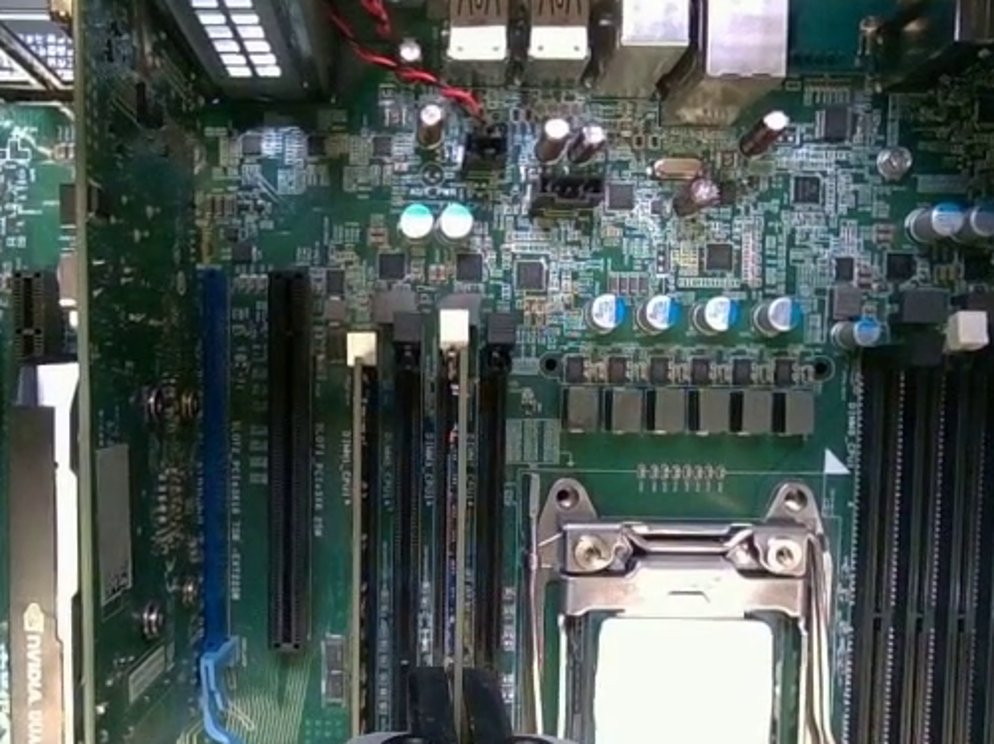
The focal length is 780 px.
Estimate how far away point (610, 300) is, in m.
0.182
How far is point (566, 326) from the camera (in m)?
0.190
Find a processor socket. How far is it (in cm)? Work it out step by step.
Pixel: (679, 621)
Edges: (559, 640), (831, 645)
Size in the image = sqrt((831 - 559)**2 + (645 - 640)**2) = 272 px
True size ~ 6.7 cm
Depth = focal length * true size / size in the image = 780 * 6.7 / 272 = 19.2 cm
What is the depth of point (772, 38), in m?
0.158
